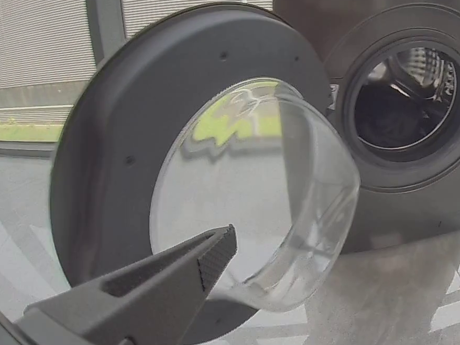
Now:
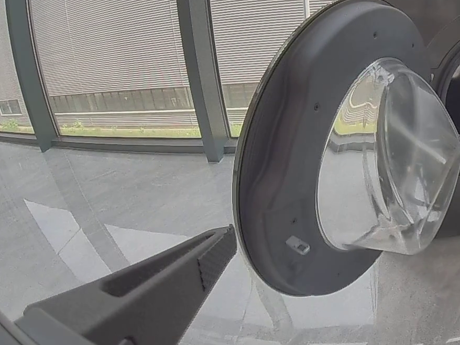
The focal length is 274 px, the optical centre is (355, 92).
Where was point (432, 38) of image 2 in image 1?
[336, 44]
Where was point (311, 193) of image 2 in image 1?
[149, 254]
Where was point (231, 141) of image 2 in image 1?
hidden
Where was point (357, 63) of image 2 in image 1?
[198, 94]
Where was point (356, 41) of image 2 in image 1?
[190, 68]
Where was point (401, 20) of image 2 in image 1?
[274, 30]
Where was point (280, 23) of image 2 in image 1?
hidden
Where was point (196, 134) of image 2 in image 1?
hidden
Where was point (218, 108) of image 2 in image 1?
hidden
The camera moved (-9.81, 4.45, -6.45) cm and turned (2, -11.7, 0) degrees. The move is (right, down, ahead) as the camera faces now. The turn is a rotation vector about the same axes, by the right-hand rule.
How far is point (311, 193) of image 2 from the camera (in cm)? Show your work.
In image 1: (149, 254)
Lens distortion: too large to triangulate
Depth ≈ 28.0 cm
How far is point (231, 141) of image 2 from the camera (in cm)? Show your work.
In image 1: hidden, so can't triangulate
Depth ≈ 133.5 cm
